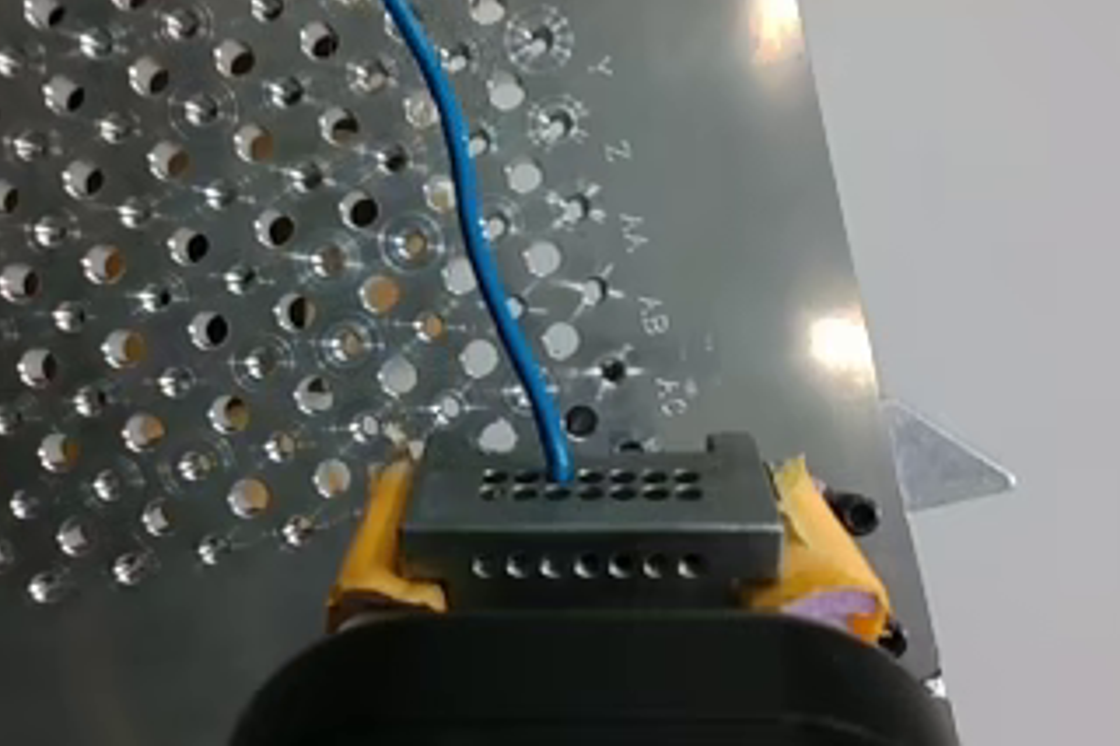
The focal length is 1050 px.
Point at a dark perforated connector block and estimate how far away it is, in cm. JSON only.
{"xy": [652, 534], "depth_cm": 10.8}
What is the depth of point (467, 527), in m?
0.11
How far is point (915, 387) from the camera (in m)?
0.27
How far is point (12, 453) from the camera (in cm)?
24.6
